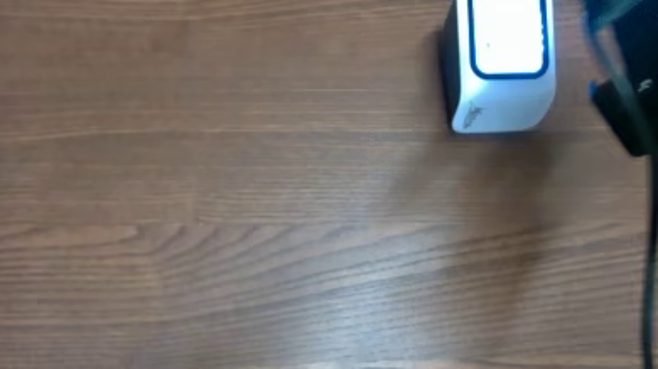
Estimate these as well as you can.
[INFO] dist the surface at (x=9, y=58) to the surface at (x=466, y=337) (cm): 49
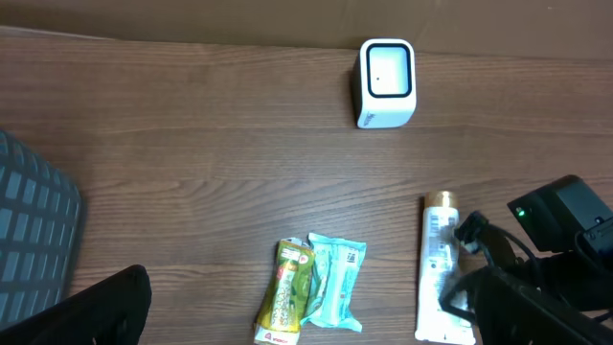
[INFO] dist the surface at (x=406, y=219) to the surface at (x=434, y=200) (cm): 5
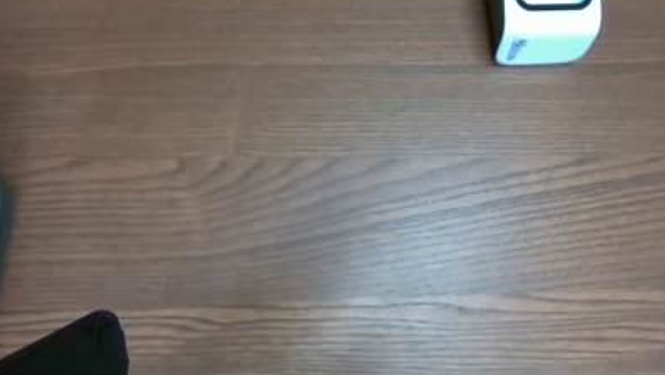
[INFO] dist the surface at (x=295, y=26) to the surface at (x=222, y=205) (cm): 18
